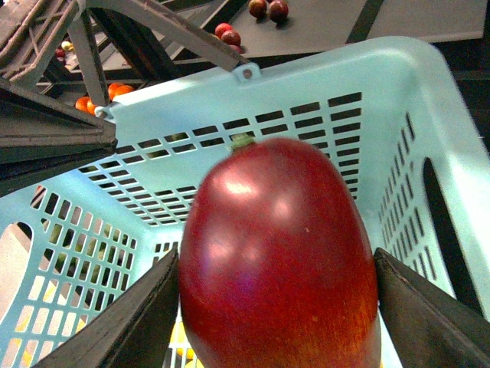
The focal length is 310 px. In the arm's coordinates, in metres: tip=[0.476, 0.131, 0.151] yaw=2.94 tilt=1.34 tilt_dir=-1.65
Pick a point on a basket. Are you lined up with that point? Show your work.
Basket: at (378, 103)
Spot straight below the gripper: (269, 256)
Offset right in the picture ≈ 0.068 m
Offset up in the picture ≈ 0.150 m
Picture right, in the arm's axes = (cos(yaw), sin(yaw)) = (cos(2.94), sin(2.94)) = (-0.980, 0.200)
Picture up, in the arm's axes = (-sin(yaw), cos(yaw)) = (-0.200, -0.980)
Move = offset right · picture right + offset up · picture up = 0.068 · (-0.980, 0.200) + 0.150 · (-0.200, -0.980) = (-0.097, -0.133) m
Target = tip + move = (0.476, 0.131) + (-0.097, -0.133) = (0.379, -0.002) m
Distance to move = √((-0.097)² + (-0.133)²) = 0.165 m
Lined up (within 0.02 m)? 0.165 ≥ 0.02, so no
